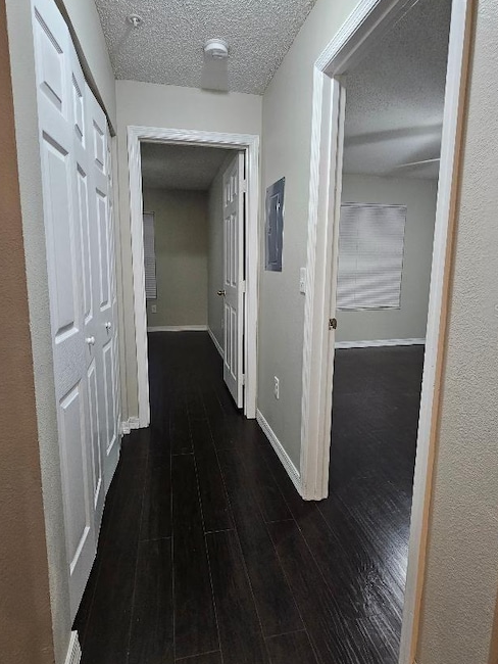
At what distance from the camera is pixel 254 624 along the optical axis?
1.32 metres

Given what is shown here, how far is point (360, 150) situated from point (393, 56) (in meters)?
1.78

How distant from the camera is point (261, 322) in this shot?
8.84 ft

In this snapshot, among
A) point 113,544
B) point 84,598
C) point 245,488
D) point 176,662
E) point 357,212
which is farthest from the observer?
point 357,212

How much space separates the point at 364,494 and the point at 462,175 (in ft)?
5.79

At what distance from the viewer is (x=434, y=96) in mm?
2452

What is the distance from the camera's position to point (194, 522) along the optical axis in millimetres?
1807

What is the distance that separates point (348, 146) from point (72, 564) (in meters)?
3.89

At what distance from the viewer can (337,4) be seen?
139cm

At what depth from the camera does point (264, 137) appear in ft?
8.04

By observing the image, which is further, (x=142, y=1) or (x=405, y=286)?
(x=405, y=286)

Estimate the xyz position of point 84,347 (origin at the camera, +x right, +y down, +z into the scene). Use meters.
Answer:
(-0.65, 0.06, 1.39)

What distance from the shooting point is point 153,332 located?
580 centimetres

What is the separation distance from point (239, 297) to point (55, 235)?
6.07ft

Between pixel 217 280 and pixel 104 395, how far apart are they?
2.92 metres

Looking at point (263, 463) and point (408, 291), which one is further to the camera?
point (408, 291)

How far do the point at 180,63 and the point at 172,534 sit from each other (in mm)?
2630

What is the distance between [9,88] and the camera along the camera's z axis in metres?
0.71

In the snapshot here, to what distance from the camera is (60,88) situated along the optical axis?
3.65ft

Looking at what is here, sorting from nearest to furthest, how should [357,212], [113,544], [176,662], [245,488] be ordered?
[176,662]
[113,544]
[245,488]
[357,212]

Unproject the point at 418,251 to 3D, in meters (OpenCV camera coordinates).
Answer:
(2.40, -1.16, 4.95)

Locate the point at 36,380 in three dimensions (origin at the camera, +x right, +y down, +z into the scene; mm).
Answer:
(-520, 114, 860)
